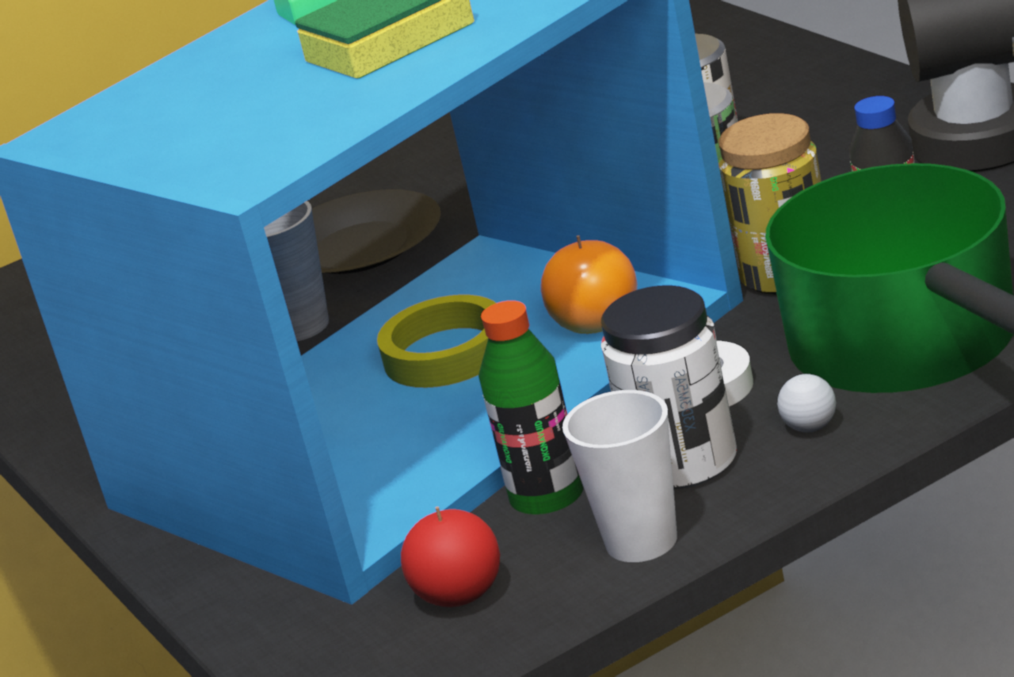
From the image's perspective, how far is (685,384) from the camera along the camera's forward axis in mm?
1552

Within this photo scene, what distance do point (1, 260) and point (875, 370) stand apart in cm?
88.6

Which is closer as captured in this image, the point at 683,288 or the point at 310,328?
the point at 683,288

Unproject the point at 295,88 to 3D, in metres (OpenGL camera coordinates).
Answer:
(-0.143, 0.168, -1.583)

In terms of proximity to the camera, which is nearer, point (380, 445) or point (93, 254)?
point (93, 254)

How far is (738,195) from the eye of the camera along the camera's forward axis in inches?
69.54

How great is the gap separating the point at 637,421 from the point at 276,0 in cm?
42.4

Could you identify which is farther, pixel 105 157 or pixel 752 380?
pixel 752 380

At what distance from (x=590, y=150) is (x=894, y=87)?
0.397 meters

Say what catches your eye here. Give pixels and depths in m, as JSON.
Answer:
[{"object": "pot", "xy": [901, 307], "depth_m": 1.610}, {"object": "jar", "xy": [675, 370], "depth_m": 1.545}]

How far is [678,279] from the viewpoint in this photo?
182.1 cm

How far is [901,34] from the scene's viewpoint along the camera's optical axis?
4.145 meters

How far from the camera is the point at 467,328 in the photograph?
1.826 metres

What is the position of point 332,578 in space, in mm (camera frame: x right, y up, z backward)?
(-116, -159, -1557)

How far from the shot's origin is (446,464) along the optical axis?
1.655 metres

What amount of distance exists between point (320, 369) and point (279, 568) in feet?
0.834

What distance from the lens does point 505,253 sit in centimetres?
192.6

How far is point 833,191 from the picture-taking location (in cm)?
174.5
